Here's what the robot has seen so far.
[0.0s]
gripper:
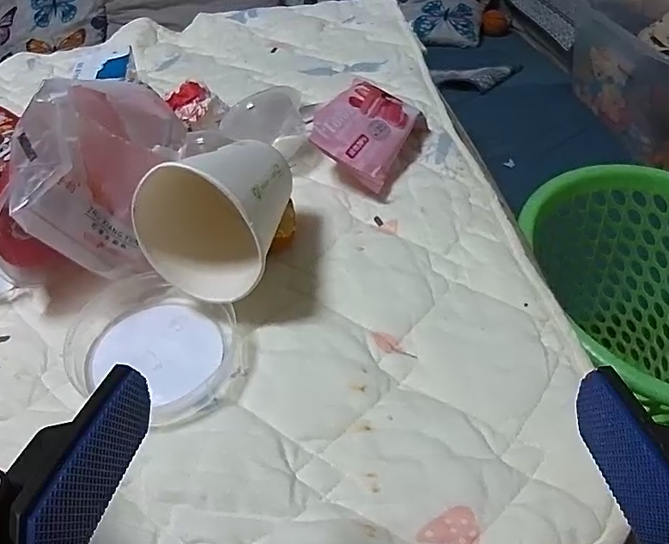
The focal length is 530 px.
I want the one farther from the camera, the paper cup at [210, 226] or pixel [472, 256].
Pixel [472, 256]
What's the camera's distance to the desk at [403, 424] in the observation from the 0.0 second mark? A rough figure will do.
9 in
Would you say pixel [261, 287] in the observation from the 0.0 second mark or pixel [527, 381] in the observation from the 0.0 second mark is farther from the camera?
Pixel [261, 287] in the observation from the 0.0 second mark
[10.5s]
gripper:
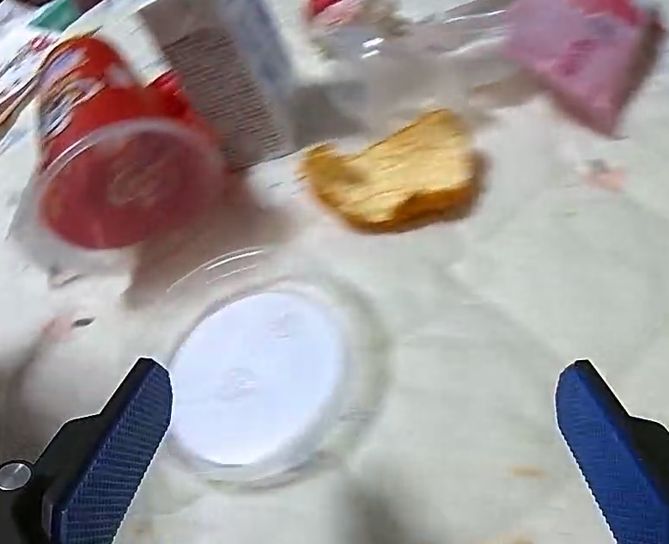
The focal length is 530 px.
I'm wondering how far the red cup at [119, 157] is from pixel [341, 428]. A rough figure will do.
5 in
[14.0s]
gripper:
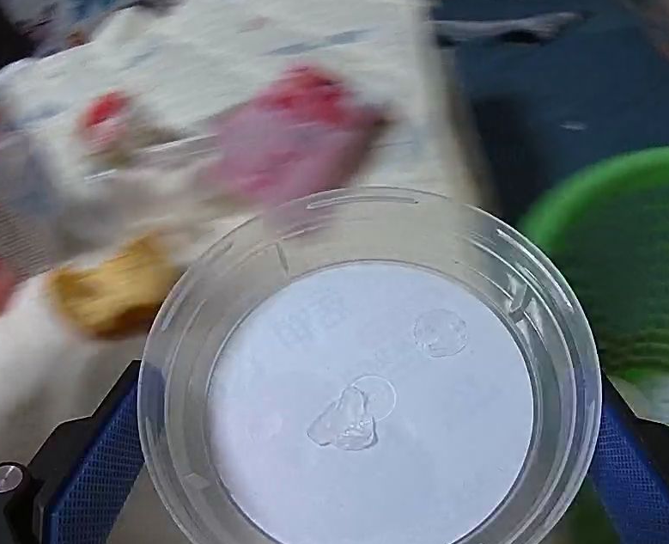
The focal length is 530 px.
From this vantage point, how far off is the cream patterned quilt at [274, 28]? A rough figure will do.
19 in
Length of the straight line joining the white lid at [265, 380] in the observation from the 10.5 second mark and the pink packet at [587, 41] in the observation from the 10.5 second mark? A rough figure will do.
8 in
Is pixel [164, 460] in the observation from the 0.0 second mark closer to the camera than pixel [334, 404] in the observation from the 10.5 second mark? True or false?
False
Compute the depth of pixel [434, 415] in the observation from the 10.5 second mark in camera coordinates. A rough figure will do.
7 in
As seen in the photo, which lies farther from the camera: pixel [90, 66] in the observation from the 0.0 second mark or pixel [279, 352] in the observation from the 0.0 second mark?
Pixel [90, 66] in the observation from the 0.0 second mark
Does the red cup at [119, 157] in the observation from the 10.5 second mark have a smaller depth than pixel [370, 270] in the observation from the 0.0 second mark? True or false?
True
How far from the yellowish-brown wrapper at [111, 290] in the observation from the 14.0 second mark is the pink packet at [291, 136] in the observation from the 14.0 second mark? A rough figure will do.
5 in
